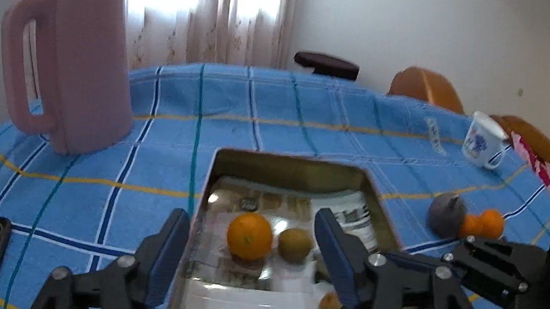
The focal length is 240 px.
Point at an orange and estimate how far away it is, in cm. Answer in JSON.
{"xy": [250, 236], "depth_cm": 15.6}
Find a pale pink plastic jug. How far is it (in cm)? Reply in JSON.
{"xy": [80, 25], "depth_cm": 18.8}
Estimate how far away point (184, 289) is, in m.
0.14
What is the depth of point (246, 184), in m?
0.24
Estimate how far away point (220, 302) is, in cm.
14.0
